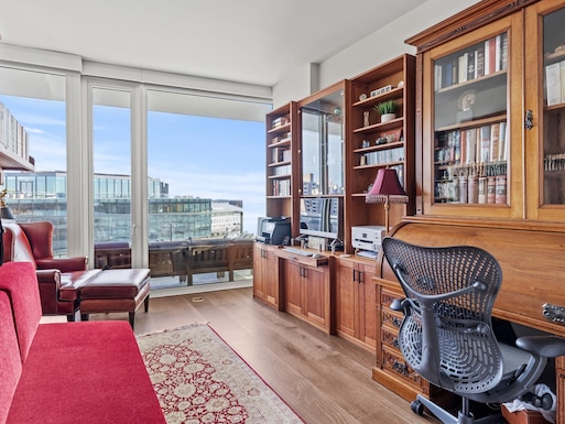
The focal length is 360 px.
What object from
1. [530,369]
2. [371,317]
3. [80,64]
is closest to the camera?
[530,369]

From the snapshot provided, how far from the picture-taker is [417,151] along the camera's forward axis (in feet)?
8.09

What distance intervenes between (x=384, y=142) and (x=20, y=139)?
2582mm

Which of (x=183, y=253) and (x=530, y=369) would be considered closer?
(x=530, y=369)

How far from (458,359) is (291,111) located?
10.4ft

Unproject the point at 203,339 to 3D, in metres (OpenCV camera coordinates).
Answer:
(-0.69, 1.11, 3.03)

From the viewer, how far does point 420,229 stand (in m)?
2.32

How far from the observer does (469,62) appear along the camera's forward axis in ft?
7.22

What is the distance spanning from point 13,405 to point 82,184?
10.8 ft

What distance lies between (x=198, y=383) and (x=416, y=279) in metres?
1.56

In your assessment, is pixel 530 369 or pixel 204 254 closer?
pixel 530 369

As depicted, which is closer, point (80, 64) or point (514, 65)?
point (514, 65)

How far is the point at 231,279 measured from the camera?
16.6ft

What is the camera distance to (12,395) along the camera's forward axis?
3.81ft

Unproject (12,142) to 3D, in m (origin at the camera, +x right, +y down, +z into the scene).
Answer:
(-1.19, -0.31, 1.49)

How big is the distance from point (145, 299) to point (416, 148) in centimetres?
303

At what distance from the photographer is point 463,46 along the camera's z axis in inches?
86.6

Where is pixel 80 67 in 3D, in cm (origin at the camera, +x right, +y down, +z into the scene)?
(-228, -163, 388)

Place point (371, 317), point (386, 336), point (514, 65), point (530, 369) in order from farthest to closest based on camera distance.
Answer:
point (371, 317)
point (386, 336)
point (514, 65)
point (530, 369)

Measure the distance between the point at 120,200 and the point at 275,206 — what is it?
2003 mm

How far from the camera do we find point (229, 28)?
132 inches

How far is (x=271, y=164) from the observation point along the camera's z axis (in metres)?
4.63

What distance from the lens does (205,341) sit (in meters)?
2.99
